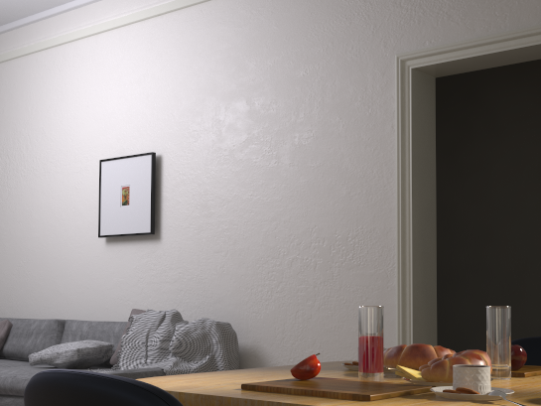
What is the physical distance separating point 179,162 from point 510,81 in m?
3.64

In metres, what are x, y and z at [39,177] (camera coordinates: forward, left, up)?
(7.08, 1.86, 0.21)

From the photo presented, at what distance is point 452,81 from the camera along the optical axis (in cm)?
858

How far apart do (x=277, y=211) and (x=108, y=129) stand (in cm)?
178

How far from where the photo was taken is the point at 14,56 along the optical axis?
7.40 m

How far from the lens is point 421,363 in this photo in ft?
5.62

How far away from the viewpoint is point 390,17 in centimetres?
505

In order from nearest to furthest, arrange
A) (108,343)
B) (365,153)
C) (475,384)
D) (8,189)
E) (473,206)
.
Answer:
(475,384) < (365,153) < (108,343) < (8,189) < (473,206)

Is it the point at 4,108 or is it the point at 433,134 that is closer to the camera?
the point at 433,134

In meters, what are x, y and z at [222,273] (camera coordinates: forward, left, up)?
(5.71, 0.31, -0.46)

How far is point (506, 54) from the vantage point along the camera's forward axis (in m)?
4.65

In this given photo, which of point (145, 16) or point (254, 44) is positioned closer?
point (254, 44)

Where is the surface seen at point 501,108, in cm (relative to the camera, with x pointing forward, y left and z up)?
(822, -214, 87)

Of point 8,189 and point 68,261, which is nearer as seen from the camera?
point 68,261

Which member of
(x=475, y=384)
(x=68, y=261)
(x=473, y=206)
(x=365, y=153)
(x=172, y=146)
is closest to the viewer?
(x=475, y=384)

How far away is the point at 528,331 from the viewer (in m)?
7.85

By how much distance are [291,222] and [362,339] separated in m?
3.79

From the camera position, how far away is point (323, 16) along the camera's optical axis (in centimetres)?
537

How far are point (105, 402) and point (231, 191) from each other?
4686 millimetres

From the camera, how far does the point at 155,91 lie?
6277 mm

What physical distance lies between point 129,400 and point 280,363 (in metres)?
4.39

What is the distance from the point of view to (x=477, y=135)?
8354 millimetres

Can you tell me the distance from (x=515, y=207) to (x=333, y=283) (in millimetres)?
3469
